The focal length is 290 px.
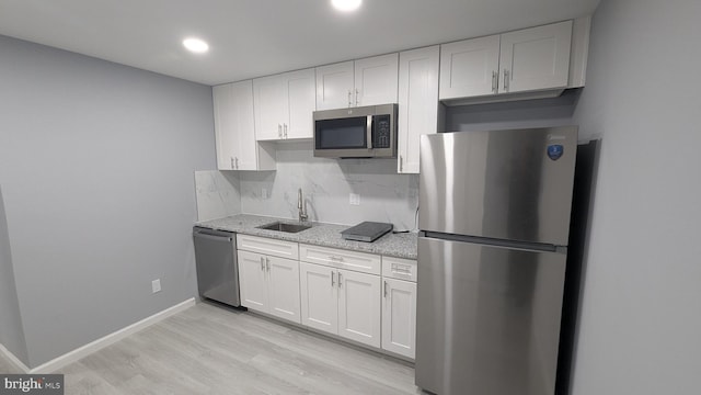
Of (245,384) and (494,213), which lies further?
(245,384)

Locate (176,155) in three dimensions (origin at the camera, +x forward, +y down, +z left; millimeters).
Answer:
(2949, -431, 1773)

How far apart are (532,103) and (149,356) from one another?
3.60 m

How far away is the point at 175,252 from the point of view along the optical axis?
2.99m

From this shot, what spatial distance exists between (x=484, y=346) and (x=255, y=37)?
8.01 feet

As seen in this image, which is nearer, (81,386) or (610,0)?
(610,0)

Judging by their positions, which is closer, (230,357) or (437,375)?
(437,375)

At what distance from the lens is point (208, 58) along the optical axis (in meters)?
2.36

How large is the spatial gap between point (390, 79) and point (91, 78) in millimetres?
2377

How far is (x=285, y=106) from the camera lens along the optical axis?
110 inches

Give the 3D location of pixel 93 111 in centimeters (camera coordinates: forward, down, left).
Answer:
(232, -69, 207)

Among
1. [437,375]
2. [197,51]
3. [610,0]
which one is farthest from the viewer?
[197,51]

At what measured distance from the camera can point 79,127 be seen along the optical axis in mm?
2244

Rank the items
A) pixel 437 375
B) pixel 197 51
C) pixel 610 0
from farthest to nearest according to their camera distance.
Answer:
pixel 197 51 → pixel 437 375 → pixel 610 0

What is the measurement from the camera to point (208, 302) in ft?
10.7

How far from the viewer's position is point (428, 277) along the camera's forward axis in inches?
71.2

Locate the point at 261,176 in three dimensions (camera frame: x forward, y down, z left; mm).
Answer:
(3467, -256, 1072)

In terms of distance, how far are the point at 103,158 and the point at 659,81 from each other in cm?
337

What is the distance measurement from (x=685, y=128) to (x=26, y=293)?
353cm

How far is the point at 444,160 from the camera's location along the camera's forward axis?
170 cm

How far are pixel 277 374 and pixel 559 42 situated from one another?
2.92 m

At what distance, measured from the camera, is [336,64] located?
8.15 feet

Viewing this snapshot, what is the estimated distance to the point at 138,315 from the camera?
2703 millimetres
